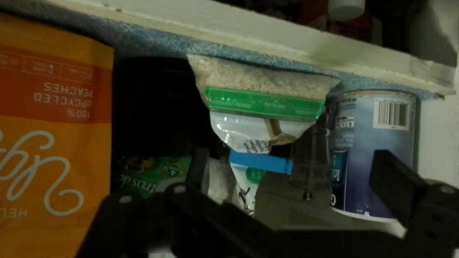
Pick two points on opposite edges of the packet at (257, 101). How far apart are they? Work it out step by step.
True size ≈ 8.0 cm
Edges: (249, 152), (263, 67)
Apparent size = √((263 − 249)² + (152 − 67)²) = 86 px
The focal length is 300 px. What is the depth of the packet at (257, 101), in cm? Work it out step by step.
Depth = focal length × true size / apparent size = 300 × 8.0 / 86 = 27.9 cm
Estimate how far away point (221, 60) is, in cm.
24.4
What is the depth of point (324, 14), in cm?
37.2
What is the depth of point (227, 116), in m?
0.258
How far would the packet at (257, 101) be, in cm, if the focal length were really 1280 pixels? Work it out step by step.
Depth = focal length × true size / apparent size = 1280 × 8.0 / 86 = 119.1 cm
